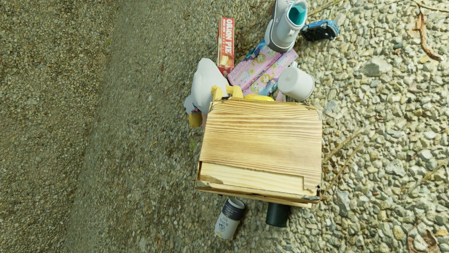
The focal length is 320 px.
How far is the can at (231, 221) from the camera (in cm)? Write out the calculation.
Edges: (238, 199), (221, 237)
True size ≈ 13.0 cm
Size in pixels = √((238 − 221)² + (237 − 199)²) = 42 px
Depth = focal length × true size / size in pixels = 320 × 13.0 / 42 = 99.0 cm
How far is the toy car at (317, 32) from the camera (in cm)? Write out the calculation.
Edges: (299, 32), (338, 28)
True size ≈ 11.0 cm
Size in pixels = √((338 − 299)² + (32 − 28)²) = 39 px
Depth = focal length × true size / size in pixels = 320 × 11.0 / 39 = 90.3 cm
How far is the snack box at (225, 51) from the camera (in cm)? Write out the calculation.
Edges: (225, 17), (225, 77)
True size ≈ 22.3 cm
Size in pixels = 77 − 17 = 60 px
Depth = focal length × true size / size in pixels = 320 × 22.3 / 60 = 118.9 cm
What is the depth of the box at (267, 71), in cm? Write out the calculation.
Edges: (292, 49), (252, 93)
True size ≈ 19.3 cm
Size in pixels = √((292 − 252)² + (93 − 49)²) = 59 px
Depth = focal length × true size / size in pixels = 320 × 19.3 / 59 = 104.7 cm
